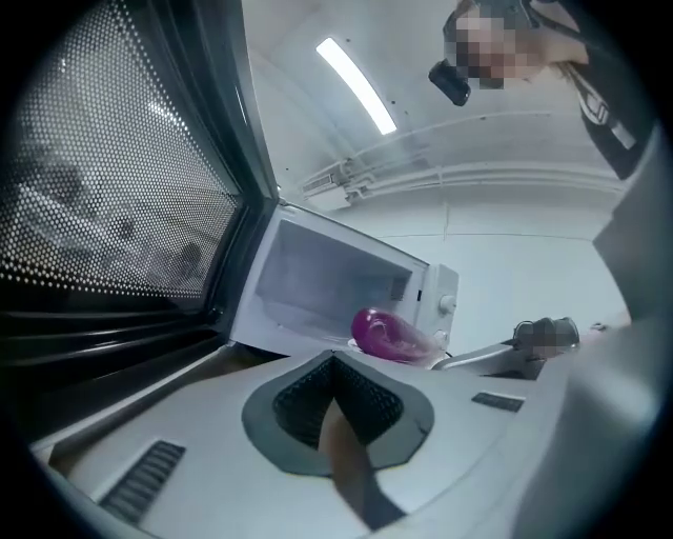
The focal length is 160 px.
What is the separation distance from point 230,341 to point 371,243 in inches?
11.25

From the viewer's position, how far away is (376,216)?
9.334 feet

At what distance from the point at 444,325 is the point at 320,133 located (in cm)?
311.1

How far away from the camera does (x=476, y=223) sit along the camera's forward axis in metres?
1.709

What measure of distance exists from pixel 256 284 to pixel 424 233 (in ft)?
8.072

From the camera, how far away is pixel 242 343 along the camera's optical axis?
0.741 ft

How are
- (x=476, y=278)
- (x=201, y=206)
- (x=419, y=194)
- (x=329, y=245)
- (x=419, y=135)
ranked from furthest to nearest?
(x=419, y=194) > (x=419, y=135) > (x=476, y=278) > (x=329, y=245) > (x=201, y=206)

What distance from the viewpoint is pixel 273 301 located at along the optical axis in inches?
18.53

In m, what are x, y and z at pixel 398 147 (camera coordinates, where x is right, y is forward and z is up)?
(1.010, 2.197, 2.051)

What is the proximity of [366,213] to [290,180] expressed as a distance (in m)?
2.170

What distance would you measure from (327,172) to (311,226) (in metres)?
3.112

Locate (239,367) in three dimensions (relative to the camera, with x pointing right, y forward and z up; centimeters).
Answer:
(-13.0, 17.0, -13.0)

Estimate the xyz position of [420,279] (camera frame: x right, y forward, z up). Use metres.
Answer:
(0.177, 0.320, -0.021)

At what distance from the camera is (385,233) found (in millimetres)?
2601

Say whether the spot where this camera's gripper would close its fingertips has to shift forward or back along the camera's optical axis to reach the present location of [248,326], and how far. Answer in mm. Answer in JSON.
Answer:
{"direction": "forward", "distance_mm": 106}

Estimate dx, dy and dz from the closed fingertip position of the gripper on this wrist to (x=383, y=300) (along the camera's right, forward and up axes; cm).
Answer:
(10.4, 27.1, -2.3)

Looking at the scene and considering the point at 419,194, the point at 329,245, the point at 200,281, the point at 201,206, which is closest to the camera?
the point at 201,206

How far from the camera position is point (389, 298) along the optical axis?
36.0cm

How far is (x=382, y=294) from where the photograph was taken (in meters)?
0.393

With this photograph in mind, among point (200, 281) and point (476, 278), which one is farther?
point (476, 278)

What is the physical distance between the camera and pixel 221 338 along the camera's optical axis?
0.171 m

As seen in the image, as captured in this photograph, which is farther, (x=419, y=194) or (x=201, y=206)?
(x=419, y=194)

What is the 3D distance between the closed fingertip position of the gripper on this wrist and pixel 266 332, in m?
0.173

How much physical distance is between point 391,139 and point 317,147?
1.498m

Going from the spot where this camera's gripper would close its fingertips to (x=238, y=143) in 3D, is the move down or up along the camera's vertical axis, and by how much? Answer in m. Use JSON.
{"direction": "up", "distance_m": 0.160}

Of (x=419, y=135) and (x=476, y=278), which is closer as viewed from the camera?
(x=476, y=278)

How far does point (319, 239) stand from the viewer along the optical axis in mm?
291
